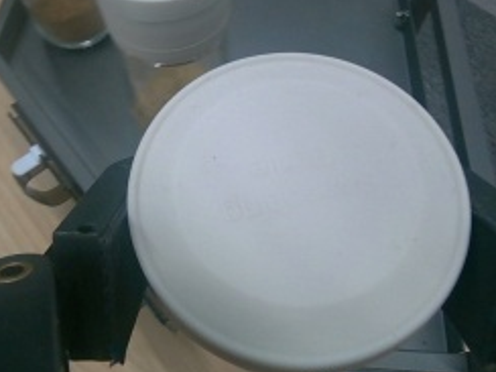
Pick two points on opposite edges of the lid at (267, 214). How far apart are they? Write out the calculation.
Real size ≈ 6.2 cm
Endpoints: (129, 214), (470, 214)
Size in pixels = 470 - 129 = 341 px
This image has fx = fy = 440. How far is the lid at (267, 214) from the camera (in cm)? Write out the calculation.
Depth = focal length * real size / size in pixels = 440 * 6.2 / 341 = 8.0 cm
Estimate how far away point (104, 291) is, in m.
0.07
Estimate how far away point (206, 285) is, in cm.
7.5
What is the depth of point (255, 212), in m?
0.08
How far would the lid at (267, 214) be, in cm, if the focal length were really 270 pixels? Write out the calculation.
Depth = focal length * real size / size in pixels = 270 * 6.2 / 341 = 4.9 cm
